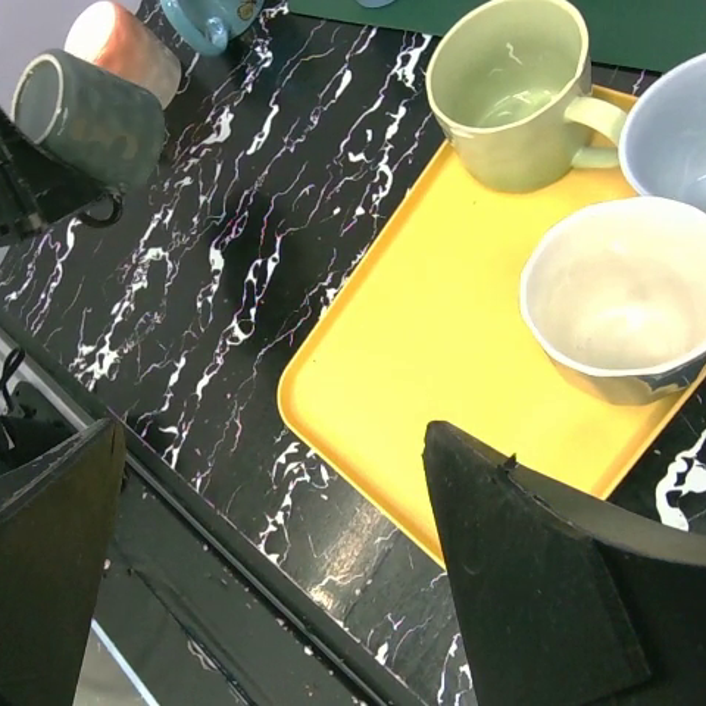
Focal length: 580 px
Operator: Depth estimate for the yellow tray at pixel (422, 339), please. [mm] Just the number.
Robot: 404
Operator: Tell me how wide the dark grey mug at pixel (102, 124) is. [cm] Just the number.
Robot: 7.3
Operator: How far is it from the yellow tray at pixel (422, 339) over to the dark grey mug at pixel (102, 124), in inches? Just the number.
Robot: 11.1
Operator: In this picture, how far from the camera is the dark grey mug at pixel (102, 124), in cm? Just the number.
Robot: 42.3
